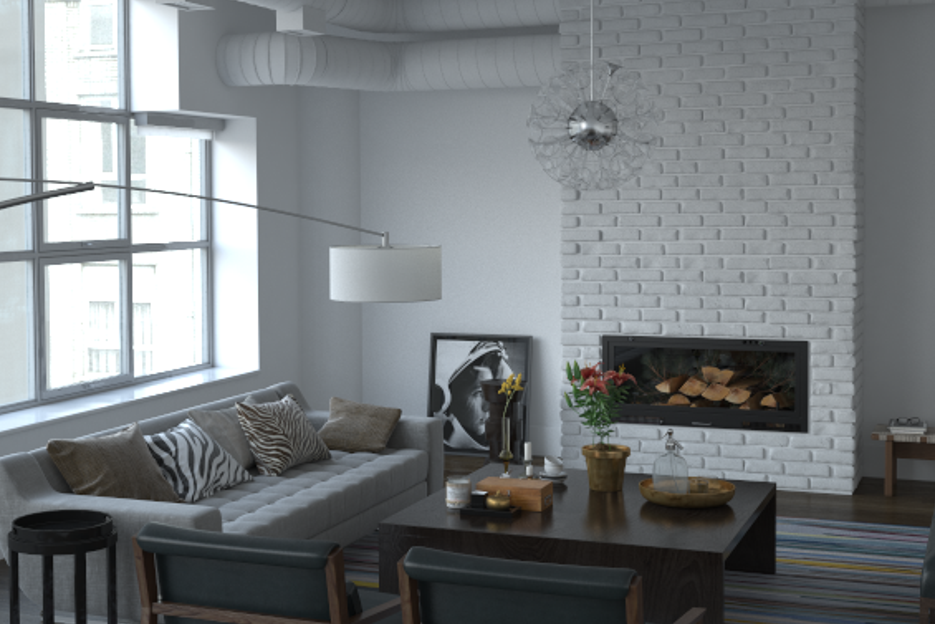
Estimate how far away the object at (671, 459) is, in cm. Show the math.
Edge pixels: (670, 428), (673, 493)
Real size: about 26.9 cm
Size in the image = sqrt((673 - 670)^2 + (493 - 428)^2) = 65 px
Focal length: about 1470 px
Distance from the camera = focal length * real size / size in the image = 1470 * 26.9 / 65 = 608.4 cm
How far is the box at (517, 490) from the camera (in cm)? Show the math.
Edge pixels: (473, 489), (552, 496)
Real size: about 32.0 cm
Size in the image = sqrt((552 - 473)^2 + (496 - 489)^2) = 79 px
Distance from the camera = focal length * real size / size in the image = 1470 * 32.0 / 79 = 595.4 cm
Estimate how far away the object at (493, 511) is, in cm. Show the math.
Edge pixels: (459, 508), (519, 514)
Real size: about 23.9 cm
Size in the image = sqrt((519 - 459)^2 + (514 - 508)^2) = 60 px
Distance from the camera = focal length * real size / size in the image = 1470 * 23.9 / 60 = 585.5 cm
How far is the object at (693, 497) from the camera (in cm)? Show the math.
Edge pixels: (639, 490), (734, 494)
Real size: about 38.9 cm
Size in the image = sqrt((734 - 639)^2 + (494 - 490)^2) = 95 px
Distance from the camera = focal length * real size / size in the image = 1470 * 38.9 / 95 = 601.9 cm
